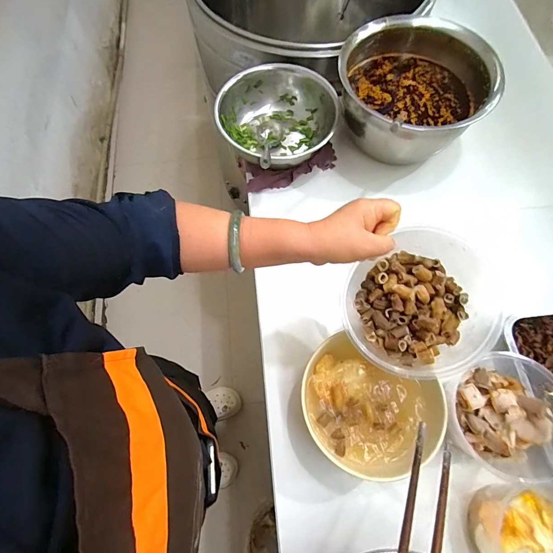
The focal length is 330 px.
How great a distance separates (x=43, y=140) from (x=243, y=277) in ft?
2.94

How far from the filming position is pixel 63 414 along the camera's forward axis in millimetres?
186

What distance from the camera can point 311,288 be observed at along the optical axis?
59.7 centimetres

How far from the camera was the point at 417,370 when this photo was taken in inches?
14.69

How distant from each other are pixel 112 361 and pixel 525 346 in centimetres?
63.6

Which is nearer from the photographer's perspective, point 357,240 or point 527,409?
point 357,240

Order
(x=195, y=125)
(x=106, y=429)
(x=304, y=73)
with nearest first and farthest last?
(x=106, y=429)
(x=304, y=73)
(x=195, y=125)

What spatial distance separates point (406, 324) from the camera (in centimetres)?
40.3

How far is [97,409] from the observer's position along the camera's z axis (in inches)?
8.20

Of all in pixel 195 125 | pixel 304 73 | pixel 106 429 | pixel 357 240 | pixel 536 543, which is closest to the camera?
pixel 106 429

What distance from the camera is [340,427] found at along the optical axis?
0.51m

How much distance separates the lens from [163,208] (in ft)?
1.16

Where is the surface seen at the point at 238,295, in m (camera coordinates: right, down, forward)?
(-0.167, 0.085, 1.438)

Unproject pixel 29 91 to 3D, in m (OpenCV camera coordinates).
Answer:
(-0.849, -0.635, 1.113)

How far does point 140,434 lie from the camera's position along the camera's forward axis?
0.23 metres

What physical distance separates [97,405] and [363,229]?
0.961 feet

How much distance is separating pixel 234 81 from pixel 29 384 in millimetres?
744

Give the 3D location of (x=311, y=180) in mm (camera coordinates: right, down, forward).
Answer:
(77, -212, 741)

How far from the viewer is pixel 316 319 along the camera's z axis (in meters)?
0.59

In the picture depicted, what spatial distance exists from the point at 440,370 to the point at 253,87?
70.8 cm

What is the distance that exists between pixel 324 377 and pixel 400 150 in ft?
1.59

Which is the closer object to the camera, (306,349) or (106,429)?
(106,429)
